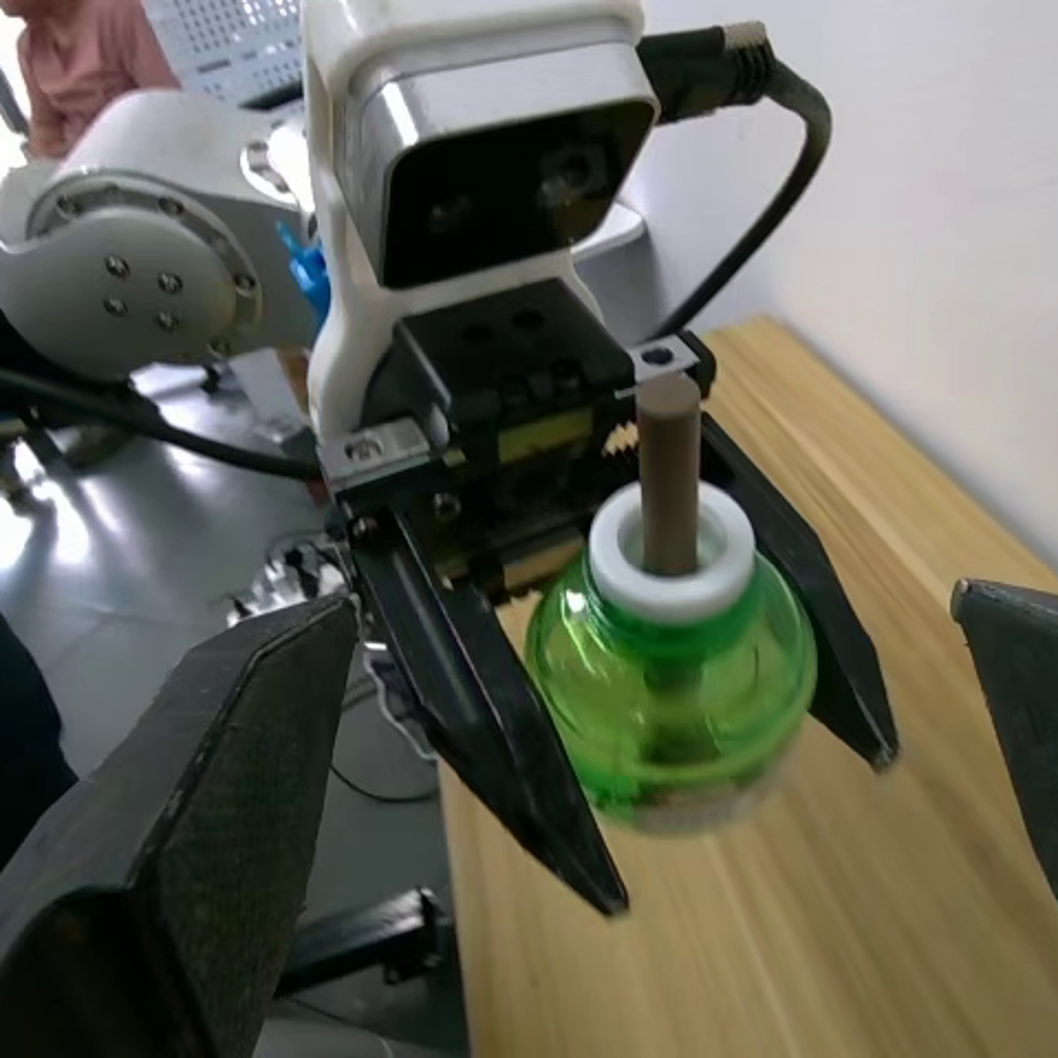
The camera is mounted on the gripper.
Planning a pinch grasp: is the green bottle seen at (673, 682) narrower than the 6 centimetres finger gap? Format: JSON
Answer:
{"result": true}
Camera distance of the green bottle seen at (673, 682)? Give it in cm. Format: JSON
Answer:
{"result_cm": 12.0}
